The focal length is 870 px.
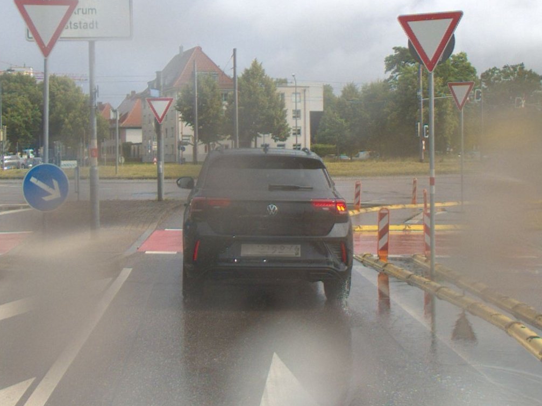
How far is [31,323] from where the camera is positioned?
7.68 meters

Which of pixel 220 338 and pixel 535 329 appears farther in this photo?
pixel 220 338

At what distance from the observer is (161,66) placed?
15136mm

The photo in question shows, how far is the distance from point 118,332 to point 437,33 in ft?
19.4

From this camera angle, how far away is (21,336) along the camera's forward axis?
278 inches

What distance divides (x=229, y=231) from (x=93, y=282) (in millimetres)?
2402

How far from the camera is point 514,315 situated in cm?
803

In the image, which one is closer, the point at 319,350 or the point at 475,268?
the point at 319,350

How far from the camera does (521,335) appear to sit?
7.61 metres

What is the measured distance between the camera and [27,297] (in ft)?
29.5

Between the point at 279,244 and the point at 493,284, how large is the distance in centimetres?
318

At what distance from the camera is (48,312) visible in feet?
26.9

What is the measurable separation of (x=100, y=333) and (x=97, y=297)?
67.6 inches

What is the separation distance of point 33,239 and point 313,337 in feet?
28.5

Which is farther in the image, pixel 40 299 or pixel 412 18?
pixel 412 18

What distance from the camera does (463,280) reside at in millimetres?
10391

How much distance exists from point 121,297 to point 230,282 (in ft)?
4.38

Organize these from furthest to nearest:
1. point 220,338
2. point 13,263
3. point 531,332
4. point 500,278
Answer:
point 500,278 > point 13,263 > point 220,338 > point 531,332

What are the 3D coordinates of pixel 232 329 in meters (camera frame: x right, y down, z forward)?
(-0.37, 1.14, 8.27)

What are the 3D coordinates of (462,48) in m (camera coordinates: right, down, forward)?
(2.52, -1.94, 11.51)

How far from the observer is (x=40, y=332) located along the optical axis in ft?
23.9

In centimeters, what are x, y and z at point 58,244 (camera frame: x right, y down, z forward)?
(-357, 67, 1449)

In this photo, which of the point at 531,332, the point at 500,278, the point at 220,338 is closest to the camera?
the point at 531,332
